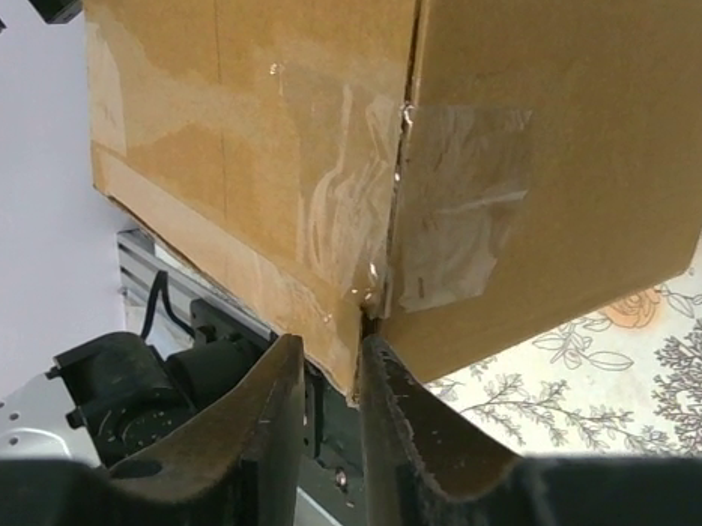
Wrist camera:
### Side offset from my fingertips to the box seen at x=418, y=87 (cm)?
1.7 centimetres right

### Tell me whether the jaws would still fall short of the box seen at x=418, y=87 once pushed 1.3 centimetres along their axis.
yes

